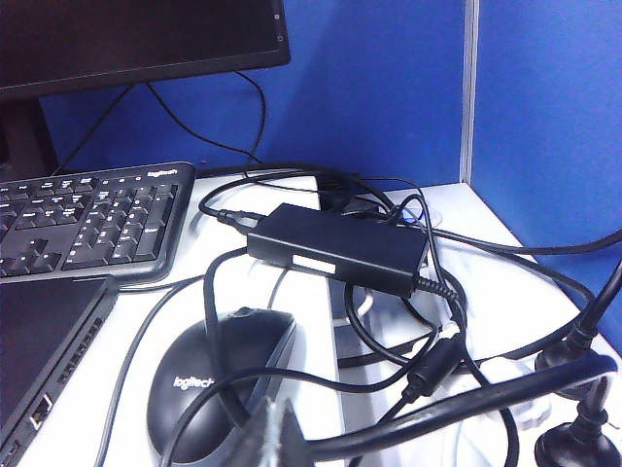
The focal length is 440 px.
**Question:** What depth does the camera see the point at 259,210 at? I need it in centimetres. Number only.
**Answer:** 44.8

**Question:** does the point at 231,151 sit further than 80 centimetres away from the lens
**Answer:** No

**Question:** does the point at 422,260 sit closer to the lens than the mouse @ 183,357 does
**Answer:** No

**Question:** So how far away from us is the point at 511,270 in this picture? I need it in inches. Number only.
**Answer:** 16.2

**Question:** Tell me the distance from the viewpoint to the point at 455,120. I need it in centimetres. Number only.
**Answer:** 58.0

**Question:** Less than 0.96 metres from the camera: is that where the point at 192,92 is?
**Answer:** Yes

